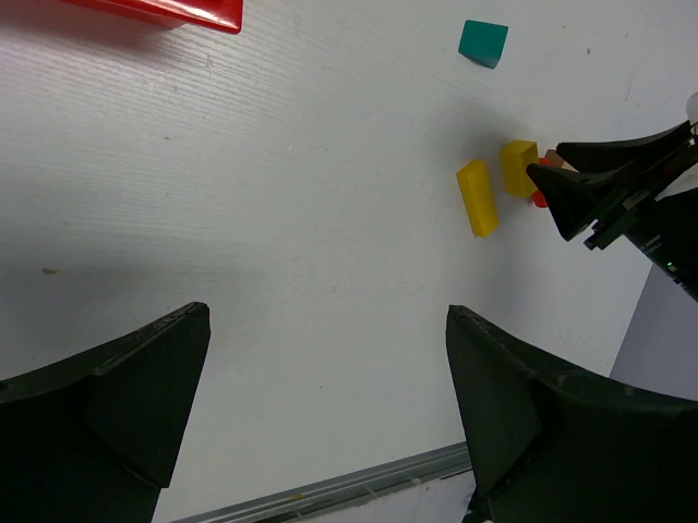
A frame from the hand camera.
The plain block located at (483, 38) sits 34.9 centimetres from the camera.
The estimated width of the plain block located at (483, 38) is 3.5 centimetres.
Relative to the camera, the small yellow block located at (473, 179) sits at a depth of 39.5 centimetres.
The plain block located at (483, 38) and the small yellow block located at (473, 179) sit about 11.6 centimetres from each other.
